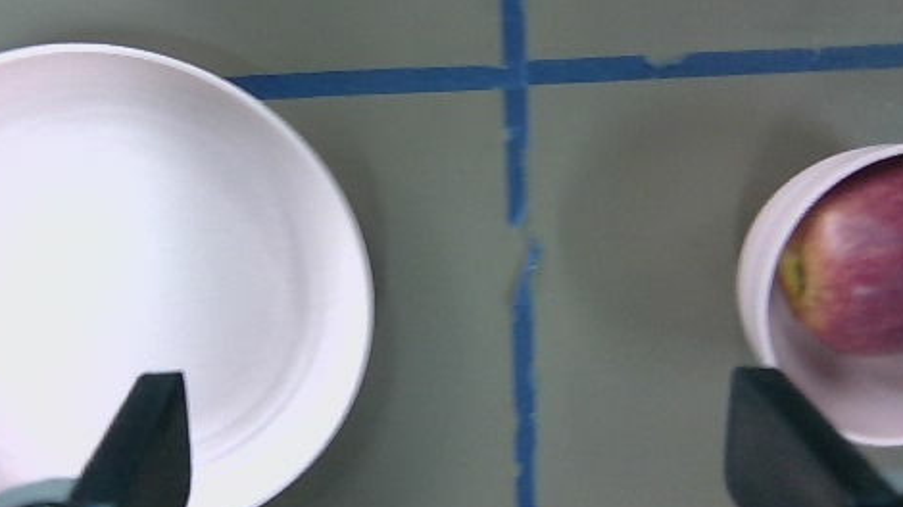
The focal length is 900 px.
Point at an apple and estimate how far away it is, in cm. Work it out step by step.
Position in the image: (884, 267)
Edges: (882, 162), (882, 354)
Apparent size = 354 - 162 = 192 px
Actual size ≈ 7.0 cm
Depth = focal length × actual size / apparent size = 900 × 7.0 / 192 = 32.8 cm
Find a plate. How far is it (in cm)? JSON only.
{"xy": [73, 219], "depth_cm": 34.9}
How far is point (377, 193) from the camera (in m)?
0.363
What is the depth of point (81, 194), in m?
0.347
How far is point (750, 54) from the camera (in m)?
0.364
